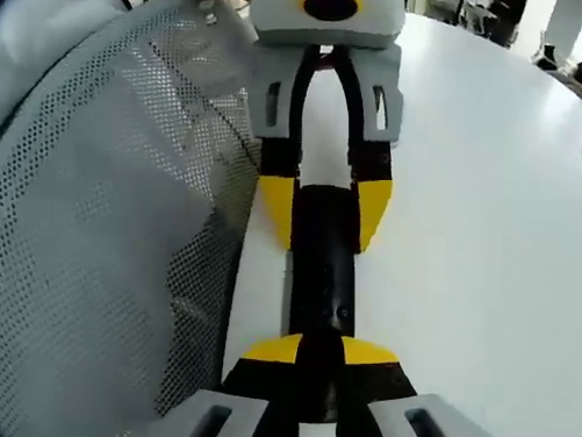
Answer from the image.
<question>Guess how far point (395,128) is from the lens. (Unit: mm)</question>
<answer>124 mm.</answer>
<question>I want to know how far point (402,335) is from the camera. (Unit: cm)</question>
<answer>It's about 13 cm away.</answer>
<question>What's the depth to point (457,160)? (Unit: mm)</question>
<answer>It's about 191 mm away.</answer>
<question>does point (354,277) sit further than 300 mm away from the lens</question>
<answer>no</answer>
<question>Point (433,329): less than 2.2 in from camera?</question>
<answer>no</answer>
